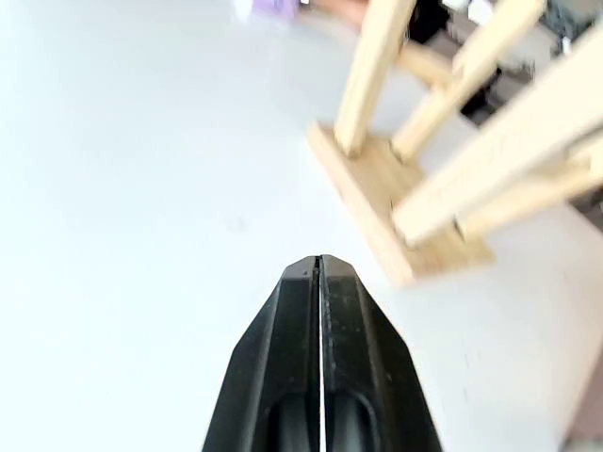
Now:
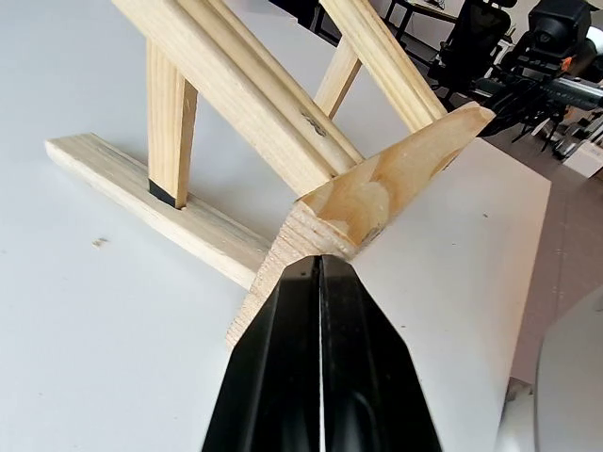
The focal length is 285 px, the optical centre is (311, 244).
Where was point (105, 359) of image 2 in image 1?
hidden
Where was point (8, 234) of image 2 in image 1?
[186, 222]
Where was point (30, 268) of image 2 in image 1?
[200, 255]
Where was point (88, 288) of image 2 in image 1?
[238, 283]
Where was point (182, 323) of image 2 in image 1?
hidden
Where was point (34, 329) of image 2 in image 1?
[199, 306]
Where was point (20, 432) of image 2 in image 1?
[179, 394]
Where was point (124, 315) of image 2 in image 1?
hidden
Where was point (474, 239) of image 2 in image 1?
[563, 329]
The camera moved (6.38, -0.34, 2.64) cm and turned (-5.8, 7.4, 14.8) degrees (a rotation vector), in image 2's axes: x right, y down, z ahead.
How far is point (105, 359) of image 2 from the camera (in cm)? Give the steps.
Match in image 1: hidden, so can't triangulate
Estimated depth ≈ 15.7 cm
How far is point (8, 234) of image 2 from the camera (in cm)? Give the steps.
Match in image 1: (186, 222)
Lens distortion: small
With the camera's turn undone = (186, 222) rotated by (5.8, -7.4, -14.8) degrees = (133, 231)
Disparity in x = 133 − 8 = 125 px
Pixels from centre = 133 − 311 = -178 px
Depth = (focal length × move right − pixels from centre × move ahead) ÷ disparity = (285 × 6.38 − (-178) × 2.64) ÷ 125 = (1818.3 − (-469.92)) ÷ 125 = 2288.22 ÷ 125 = 18.3 cm
